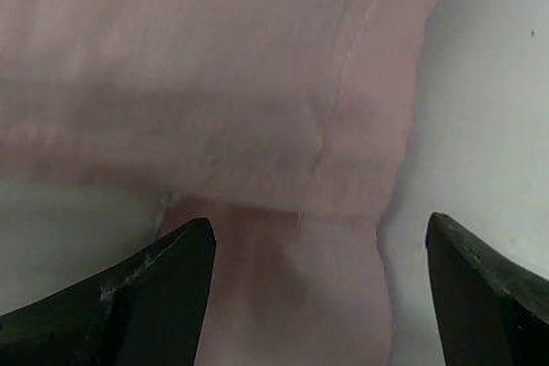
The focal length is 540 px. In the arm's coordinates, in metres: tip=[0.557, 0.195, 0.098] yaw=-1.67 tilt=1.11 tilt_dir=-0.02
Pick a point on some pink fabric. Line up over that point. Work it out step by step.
Pink fabric: at (183, 14)
Spot straight below the gripper: (335, 234)
Error right in the picture: about -0.044 m
Error up in the picture: about 0.069 m
Picture right, in the arm's axes = (cos(yaw), sin(yaw)) = (cos(-1.67), sin(-1.67)) = (-0.099, -0.995)
Picture up, in the arm's axes = (-sin(yaw), cos(yaw)) = (0.995, -0.099)
Move = error right * picture right + error up * picture up = -0.044 * (-0.099, -0.995) + 0.069 * (0.995, -0.099) = (0.073, 0.037) m
Goal = tip + move = (0.557, 0.195) + (0.073, 0.037) = (0.630, 0.232) m
Distance to move = sqrt(0.073^2 + 0.037^2) = 0.082 m
Lined up before the move (within 0.02 m)? 0.082 >= 0.02, so no
